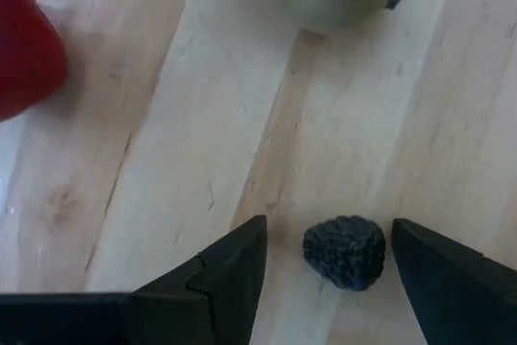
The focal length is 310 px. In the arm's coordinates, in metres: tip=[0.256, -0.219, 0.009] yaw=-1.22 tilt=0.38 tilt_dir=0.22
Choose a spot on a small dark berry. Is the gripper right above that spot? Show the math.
Small dark berry: at (347, 251)
Going straight down, the gripper lands at: (331, 229)
Gap right in the image ≈ 0.003 m
Gap up in the image ≈ -0.004 m
Image right, in the arm's axes = (cos(yaw), sin(yaw)) = (cos(-1.22), sin(-1.22)) = (0.344, -0.939)
Image up, in the arm's axes = (-sin(yaw), cos(yaw)) = (0.939, 0.344)
Move = gap right × image right + gap up × image up = 0.003 × (0.344, -0.939) + (-0.004) × (0.939, 0.344) = (-0.003, -0.004) m
New position = tip + move = (0.256, -0.219) + (-0.003, -0.004) = (0.253, -0.223) m
Length of the move = √((-0.003)² + (-0.004)²) = 0.005 m
Lined up (within 0.02 m)? 0.005 < 0.02, so yes
